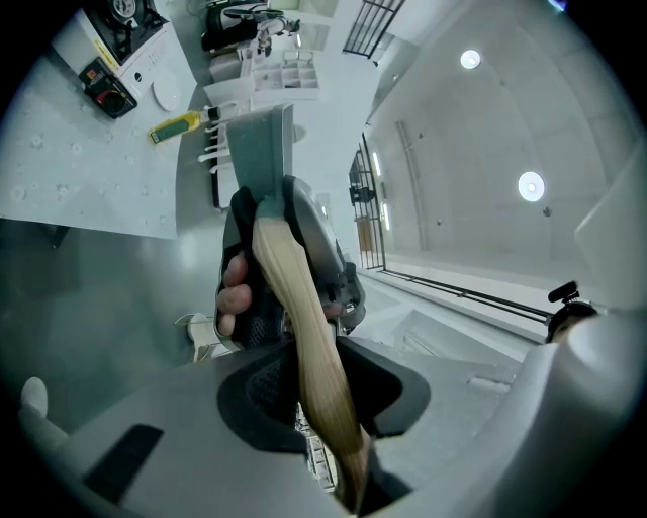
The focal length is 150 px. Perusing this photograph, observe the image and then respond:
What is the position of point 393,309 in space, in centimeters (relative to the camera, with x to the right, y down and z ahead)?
(90.8, 61.8, 181.1)

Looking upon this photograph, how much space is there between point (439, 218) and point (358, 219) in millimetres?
2790

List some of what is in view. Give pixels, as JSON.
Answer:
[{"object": "handle", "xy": [304, 334]}, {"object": "pan", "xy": [261, 152]}]

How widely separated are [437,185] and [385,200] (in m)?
2.808

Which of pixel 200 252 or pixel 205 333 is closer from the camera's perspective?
pixel 205 333

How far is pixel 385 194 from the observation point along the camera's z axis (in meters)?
6.658

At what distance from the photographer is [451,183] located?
351.8 centimetres

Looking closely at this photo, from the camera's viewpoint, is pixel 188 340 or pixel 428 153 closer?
pixel 188 340

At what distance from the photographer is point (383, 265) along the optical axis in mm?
4558

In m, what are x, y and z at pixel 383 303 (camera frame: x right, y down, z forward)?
(0.941, 0.652, 2.233)

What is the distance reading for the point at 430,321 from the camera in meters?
1.439

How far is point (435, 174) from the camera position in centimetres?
399.3

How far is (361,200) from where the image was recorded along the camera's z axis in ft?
14.578

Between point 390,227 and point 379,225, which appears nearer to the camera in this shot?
point 379,225

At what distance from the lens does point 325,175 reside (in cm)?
232.8

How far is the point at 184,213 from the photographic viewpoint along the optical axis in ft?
4.483

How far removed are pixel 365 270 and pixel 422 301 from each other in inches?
84.46

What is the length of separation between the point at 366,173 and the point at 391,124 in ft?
12.153
